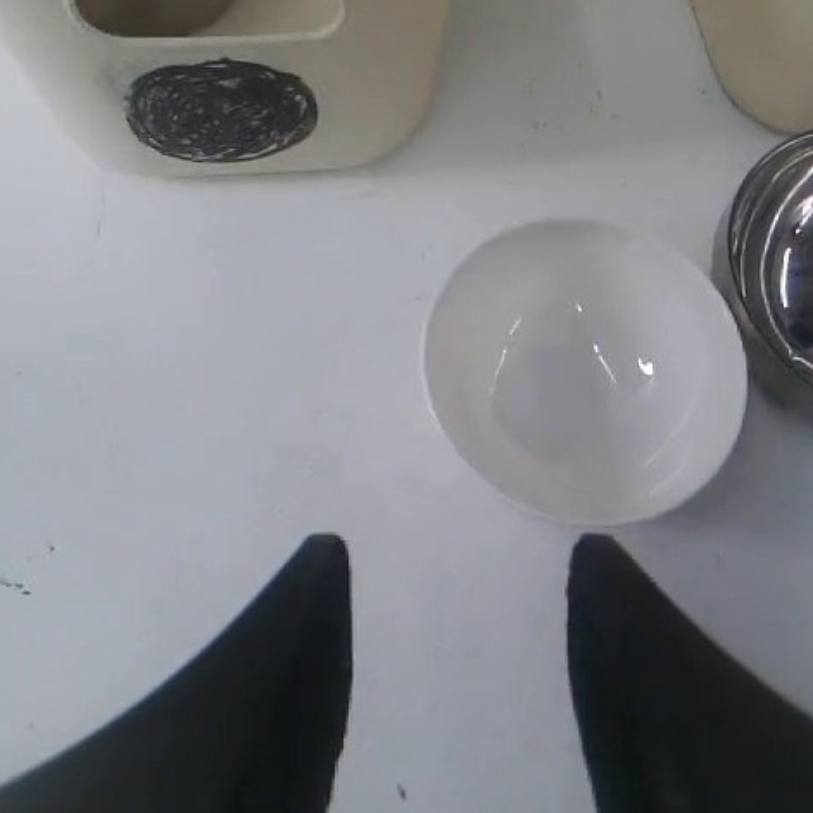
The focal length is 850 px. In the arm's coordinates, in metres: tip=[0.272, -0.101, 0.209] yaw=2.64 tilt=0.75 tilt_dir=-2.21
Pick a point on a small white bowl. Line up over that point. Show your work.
Small white bowl: pixel (586, 375)
Where the gripper would land: (386, 666)
Error right in the image ≈ 0.076 m
Error up in the image ≈ 0.110 m
Image right, in the arm's axes = (cos(yaw), sin(yaw)) = (cos(2.64), sin(2.64)) = (-0.877, 0.481)
Image up, in the arm's axes = (-sin(yaw), cos(yaw)) = (-0.481, -0.877)
Move = error right * image right + error up * image up = 0.076 * (-0.877, 0.481) + 0.110 * (-0.481, -0.877) = (-0.120, -0.060) m
Target = tip + move = (0.272, -0.101) + (-0.120, -0.060) = (0.152, -0.161) m
Length of the move = sqrt((-0.120)^2 + (-0.060)^2) = 0.134 m
Lined up already (within 0.02 m)? 0.134 >= 0.02, so no
